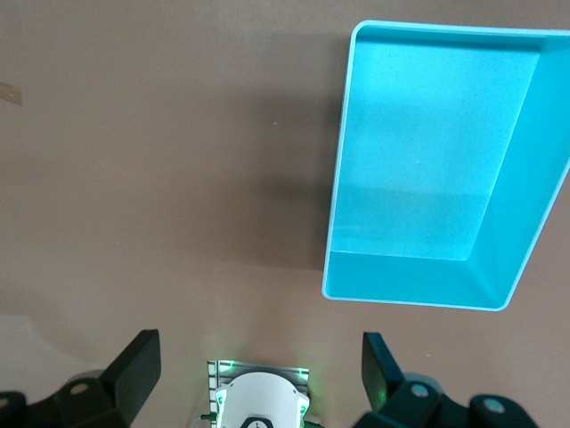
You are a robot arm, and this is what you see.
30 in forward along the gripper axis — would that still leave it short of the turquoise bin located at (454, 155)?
No.
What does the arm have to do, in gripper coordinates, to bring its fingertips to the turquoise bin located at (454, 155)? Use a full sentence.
Go 23.6 cm to the right, 10.5 cm up and 30.4 cm forward.
